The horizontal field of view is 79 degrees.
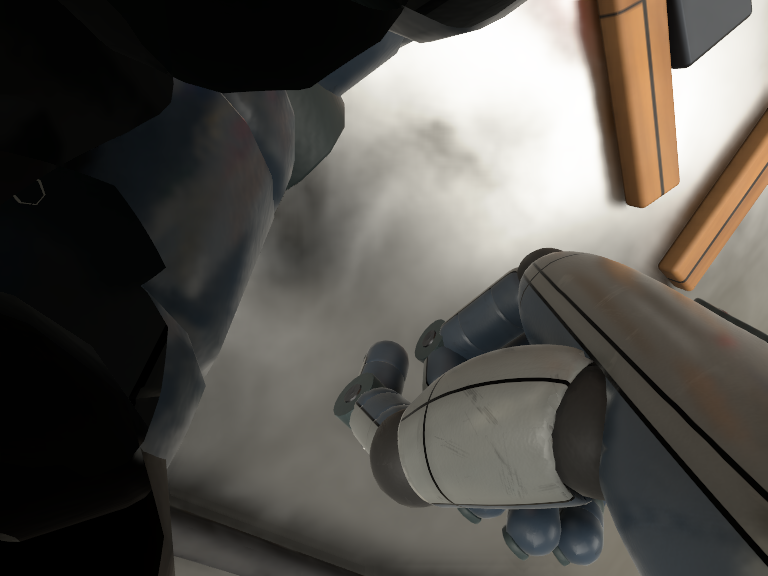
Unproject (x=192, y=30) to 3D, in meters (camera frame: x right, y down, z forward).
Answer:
(-0.008, -0.010, 0.019)

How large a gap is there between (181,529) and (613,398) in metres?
0.18

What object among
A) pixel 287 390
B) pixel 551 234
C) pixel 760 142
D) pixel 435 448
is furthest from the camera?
pixel 760 142

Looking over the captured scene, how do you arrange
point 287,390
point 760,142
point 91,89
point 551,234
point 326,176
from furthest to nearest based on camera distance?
point 760,142
point 551,234
point 287,390
point 326,176
point 91,89

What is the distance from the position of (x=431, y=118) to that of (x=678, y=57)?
0.14 meters

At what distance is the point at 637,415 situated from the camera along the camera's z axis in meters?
0.07

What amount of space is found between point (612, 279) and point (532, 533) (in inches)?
2.58

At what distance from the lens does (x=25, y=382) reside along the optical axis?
0.079ft

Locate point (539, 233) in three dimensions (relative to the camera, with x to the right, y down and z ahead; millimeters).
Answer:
(81, -29, 245)

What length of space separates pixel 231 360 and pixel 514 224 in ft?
0.49

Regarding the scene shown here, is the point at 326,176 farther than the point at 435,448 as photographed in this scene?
Yes

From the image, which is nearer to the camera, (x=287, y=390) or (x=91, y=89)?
(x=91, y=89)

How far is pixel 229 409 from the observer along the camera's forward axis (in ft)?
0.67

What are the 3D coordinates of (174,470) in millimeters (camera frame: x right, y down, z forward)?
(-91, 79, 203)

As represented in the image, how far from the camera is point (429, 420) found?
94mm

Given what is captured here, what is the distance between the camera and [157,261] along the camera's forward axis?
3.5cm

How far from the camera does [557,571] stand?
1.230 feet

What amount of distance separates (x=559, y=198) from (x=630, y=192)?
0.04m

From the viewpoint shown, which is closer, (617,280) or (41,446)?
(41,446)

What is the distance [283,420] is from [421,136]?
14.2cm

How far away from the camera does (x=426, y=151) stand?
202 millimetres

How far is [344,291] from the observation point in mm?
209

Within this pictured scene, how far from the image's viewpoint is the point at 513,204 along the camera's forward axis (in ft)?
0.76
